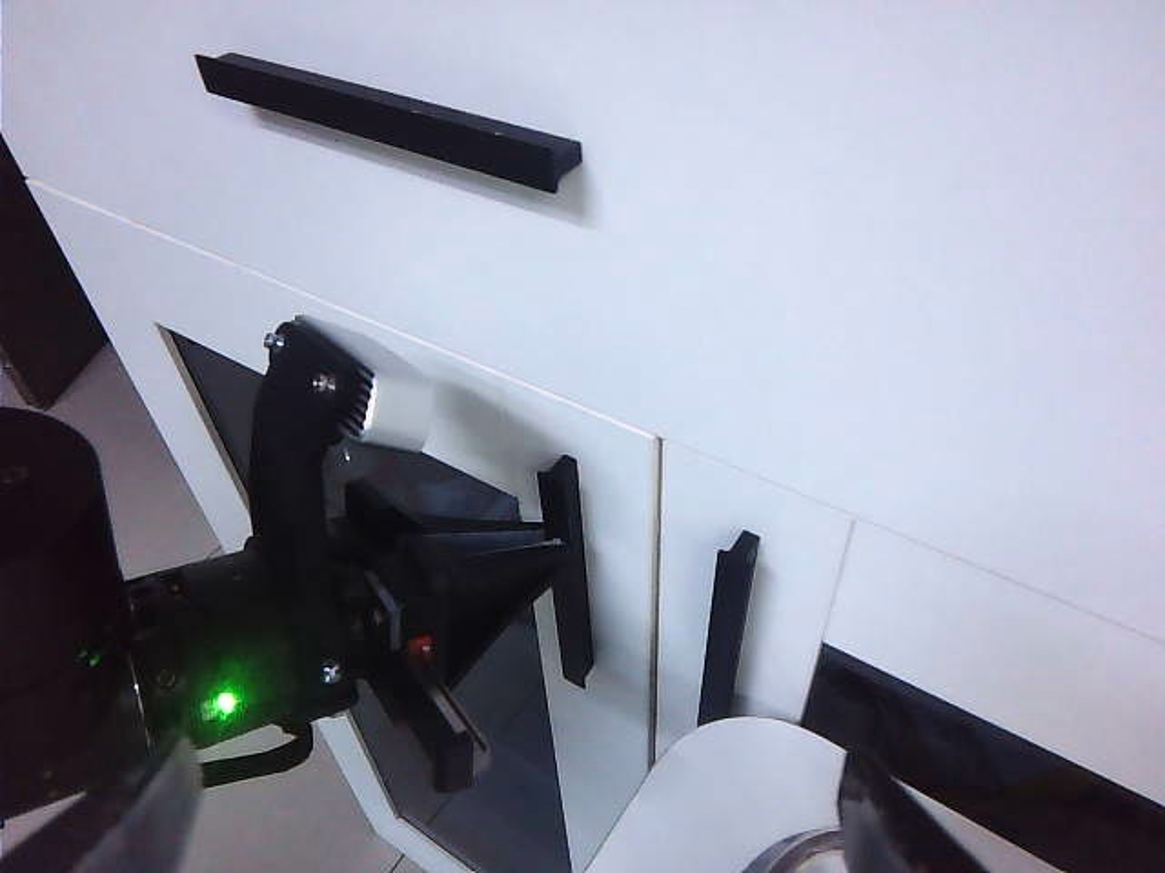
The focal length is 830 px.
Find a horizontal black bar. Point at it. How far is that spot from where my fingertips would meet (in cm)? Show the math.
Where the fingertips would meet: pixel (515, 755), depth ~ 9.6 cm
Horizontal black bar: pixel (394, 124), depth ~ 24.3 cm
Ahead = object depth - fingertip depth = 24.3 - 9.6 = 14.7 cm
Right of the fingertips ~ -4.9 cm
Down from the fingertips ~ -12.8 cm
Distance = sqrt(ahead**2 + right**2 + down**2) = sqrt(14.7**2 + (-4.9)**2 + (-12.8)**2) = 20.1 cm
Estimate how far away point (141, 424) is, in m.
1.638
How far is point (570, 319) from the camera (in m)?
0.270
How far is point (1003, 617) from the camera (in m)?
0.244
